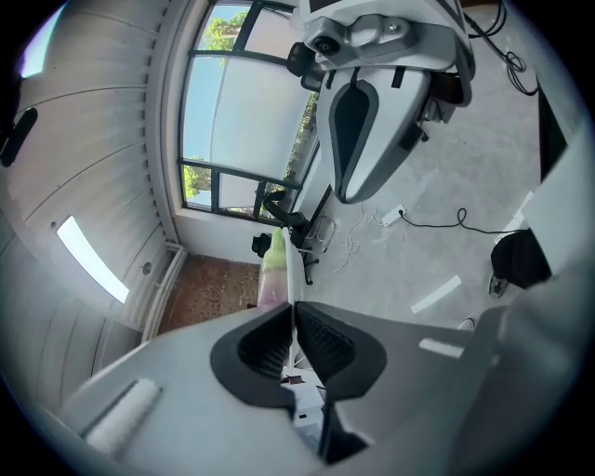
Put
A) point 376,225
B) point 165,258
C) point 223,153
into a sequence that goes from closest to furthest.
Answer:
point 376,225 < point 223,153 < point 165,258

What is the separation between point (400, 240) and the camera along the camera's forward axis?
0.968 metres

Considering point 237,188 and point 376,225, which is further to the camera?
point 237,188

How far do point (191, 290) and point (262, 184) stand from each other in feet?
8.239

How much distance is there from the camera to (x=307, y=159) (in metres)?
2.199

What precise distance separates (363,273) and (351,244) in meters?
0.387

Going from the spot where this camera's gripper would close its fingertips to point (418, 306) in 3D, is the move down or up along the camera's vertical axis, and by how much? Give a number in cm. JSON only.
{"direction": "down", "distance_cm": 41.9}

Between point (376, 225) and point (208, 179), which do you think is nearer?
point (376, 225)

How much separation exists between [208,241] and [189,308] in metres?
1.393

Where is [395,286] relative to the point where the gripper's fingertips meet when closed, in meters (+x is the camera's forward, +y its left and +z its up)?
(0.814, -0.767, -0.342)

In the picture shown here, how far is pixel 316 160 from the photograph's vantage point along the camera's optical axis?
2.028 meters

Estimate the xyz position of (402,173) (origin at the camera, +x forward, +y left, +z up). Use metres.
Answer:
(1.007, -0.936, 0.551)

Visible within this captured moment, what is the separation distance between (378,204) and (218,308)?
3.066 metres

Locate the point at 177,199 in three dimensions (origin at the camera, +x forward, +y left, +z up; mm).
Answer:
(2087, 2157, 667)

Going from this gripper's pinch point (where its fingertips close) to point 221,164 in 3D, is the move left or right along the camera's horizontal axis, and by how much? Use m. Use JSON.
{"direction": "left", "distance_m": 1.222}

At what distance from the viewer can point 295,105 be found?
5.252 feet

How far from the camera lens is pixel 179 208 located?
2249mm

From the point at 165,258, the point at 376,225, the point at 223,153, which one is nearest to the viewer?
the point at 376,225

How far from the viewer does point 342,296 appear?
1489 mm

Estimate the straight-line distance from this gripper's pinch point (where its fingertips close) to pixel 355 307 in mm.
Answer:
1458

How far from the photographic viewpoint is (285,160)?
216.4 cm

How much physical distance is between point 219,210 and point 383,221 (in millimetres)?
2710

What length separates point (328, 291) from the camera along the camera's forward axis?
175.8 cm

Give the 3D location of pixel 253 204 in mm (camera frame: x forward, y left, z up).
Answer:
(2673, 828, 628)

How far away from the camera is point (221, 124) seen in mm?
1611

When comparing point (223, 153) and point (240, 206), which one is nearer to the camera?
point (223, 153)

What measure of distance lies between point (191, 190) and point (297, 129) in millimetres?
2148
